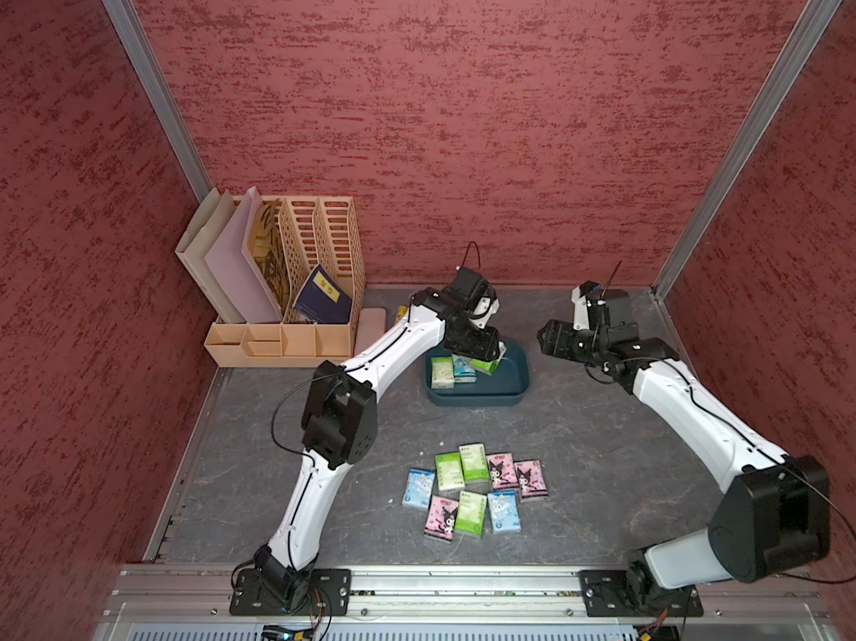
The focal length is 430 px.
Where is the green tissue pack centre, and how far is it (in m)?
(473, 457), 0.884 m
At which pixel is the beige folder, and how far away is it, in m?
(209, 222), 0.931 m
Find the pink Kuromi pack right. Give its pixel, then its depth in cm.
(530, 475), 86.8 cm
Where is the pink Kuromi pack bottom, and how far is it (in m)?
(442, 513), 0.819 m
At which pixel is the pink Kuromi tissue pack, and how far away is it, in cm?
(503, 475), 86.7 cm
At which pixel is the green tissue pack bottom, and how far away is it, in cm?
(471, 511), 82.2 cm
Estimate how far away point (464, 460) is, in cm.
88.7
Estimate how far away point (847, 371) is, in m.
0.710
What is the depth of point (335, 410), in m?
0.610
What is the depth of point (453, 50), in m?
0.795
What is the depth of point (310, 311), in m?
1.021
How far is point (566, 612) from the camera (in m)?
0.745
